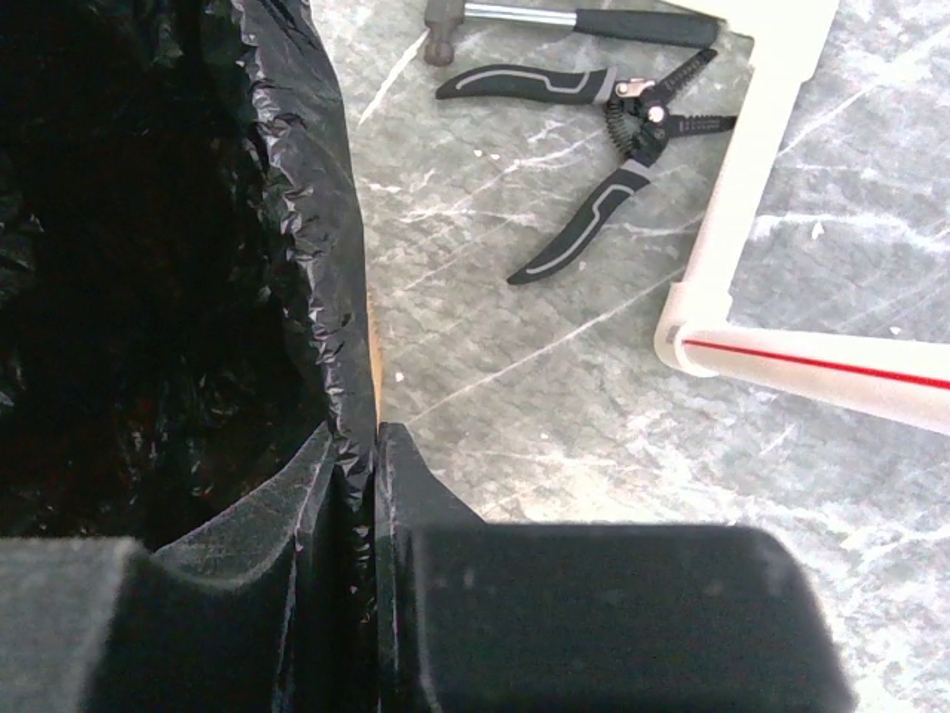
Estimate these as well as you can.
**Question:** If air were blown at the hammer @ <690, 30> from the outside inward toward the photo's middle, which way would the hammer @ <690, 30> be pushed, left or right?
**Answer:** Left.

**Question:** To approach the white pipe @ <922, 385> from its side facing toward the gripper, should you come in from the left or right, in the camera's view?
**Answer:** Left.

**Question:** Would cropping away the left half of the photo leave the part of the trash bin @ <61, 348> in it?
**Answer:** No.

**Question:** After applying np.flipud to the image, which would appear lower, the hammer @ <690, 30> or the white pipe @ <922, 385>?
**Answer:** The hammer.

